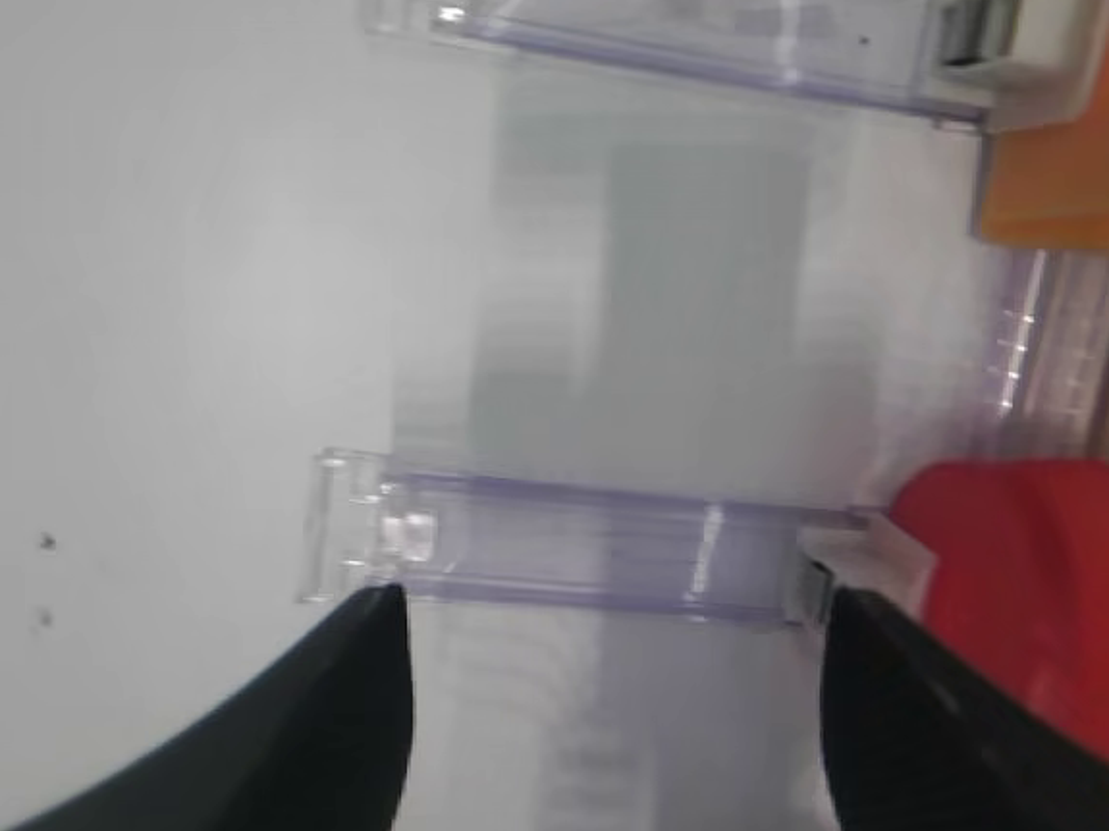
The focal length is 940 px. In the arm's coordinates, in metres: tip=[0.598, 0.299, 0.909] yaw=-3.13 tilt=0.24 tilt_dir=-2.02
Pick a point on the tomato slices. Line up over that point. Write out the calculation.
Tomato slices: pixel (1084, 604)
Going straight down, the gripper lands at: (561, 438)
Error right in the image ≈ 0.107 m
Error up in the image ≈ -0.027 m
Image right, in the arm's axes = (cos(yaw), sin(yaw)) = (cos(-3.13), sin(-3.13)) = (-1.000, -0.012)
Image up, in the arm's axes = (-sin(yaw), cos(yaw)) = (0.012, -1.000)
Move = error right * image right + error up * image up = 0.107 * (-1.000, -0.012) + (-0.027) * (0.012, -1.000) = (-0.107, 0.026) m
Target = tip + move = (0.598, 0.299) + (-0.107, 0.026) = (0.491, 0.325) m
Length of the move = sqrt((-0.107)^2 + 0.026^2) = 0.110 m
Lined up before moving (within 0.02 m)? 0.110 >= 0.02, so no
